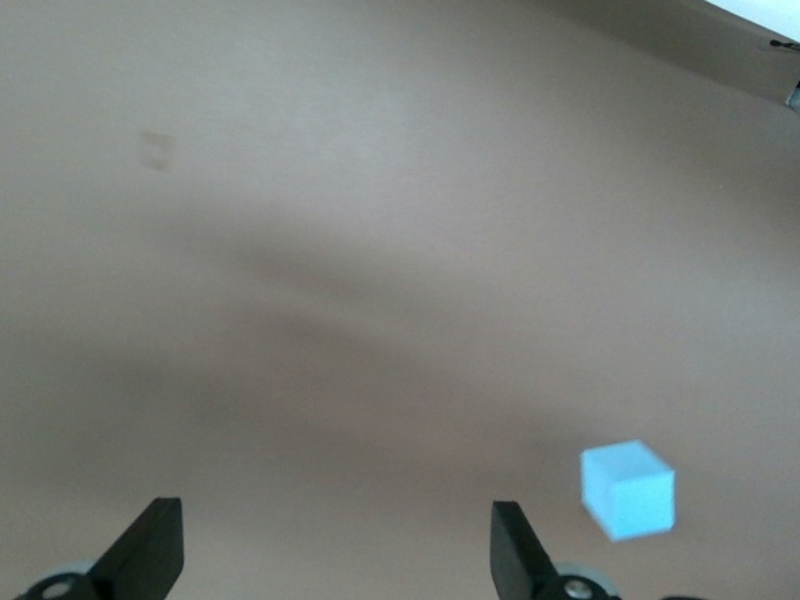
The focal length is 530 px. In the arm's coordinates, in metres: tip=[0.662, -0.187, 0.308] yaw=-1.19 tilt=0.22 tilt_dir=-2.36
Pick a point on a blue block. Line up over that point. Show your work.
Blue block: pixel (627, 483)
Where the gripper would land: (328, 283)
Offset right in the picture ≈ 0.270 m
Offset up in the picture ≈ -0.188 m
Picture right, in the arm's axes = (cos(yaw), sin(yaw)) = (cos(-1.19), sin(-1.19)) = (0.372, -0.928)
Picture up, in the arm's axes = (-sin(yaw), cos(yaw)) = (0.928, 0.372)
Move = offset right × picture right + offset up × picture up = 0.270 × (0.372, -0.928) + (-0.188) × (0.928, 0.372) = (-0.074, -0.320) m
New position = tip + move = (0.662, -0.187) + (-0.074, -0.320) = (0.588, -0.507) m
Distance to move = √((-0.074)² + (-0.320)²) = 0.328 m
Already lined up (within 0.02 m)? 0.328 ≥ 0.02, so no
